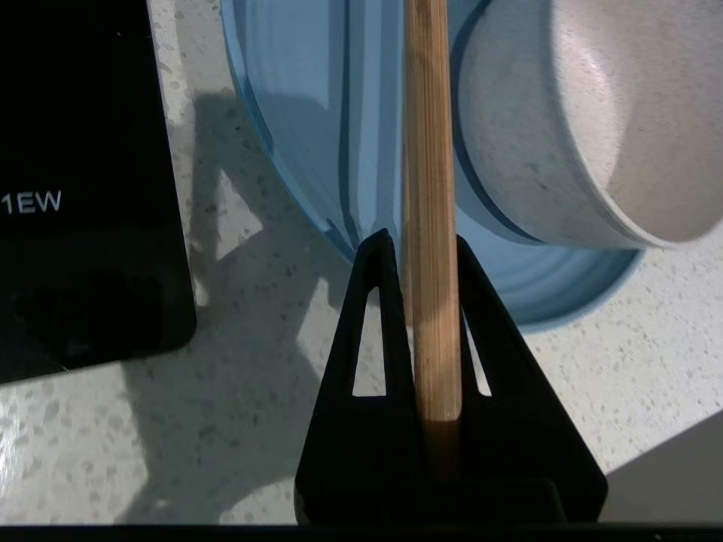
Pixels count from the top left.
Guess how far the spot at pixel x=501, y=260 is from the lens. The spot at pixel x=501, y=260 appears at a camera distance of 19.0cm.
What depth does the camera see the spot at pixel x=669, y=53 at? From the lens, the spot at pixel x=669, y=53 is about 19.8cm away.
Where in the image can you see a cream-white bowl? x=602, y=113
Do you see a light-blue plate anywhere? Yes
